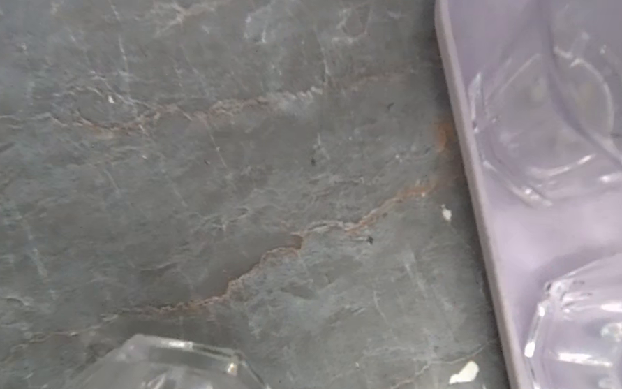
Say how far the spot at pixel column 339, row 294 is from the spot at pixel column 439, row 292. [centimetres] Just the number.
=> 3.6
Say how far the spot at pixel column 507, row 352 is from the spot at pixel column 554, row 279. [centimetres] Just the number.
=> 3.1
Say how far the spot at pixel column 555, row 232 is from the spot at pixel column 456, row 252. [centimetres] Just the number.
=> 3.7
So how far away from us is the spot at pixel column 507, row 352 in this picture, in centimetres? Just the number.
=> 16.1
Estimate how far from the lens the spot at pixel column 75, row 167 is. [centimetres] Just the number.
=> 16.2
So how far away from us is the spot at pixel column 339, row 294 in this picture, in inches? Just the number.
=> 6.4
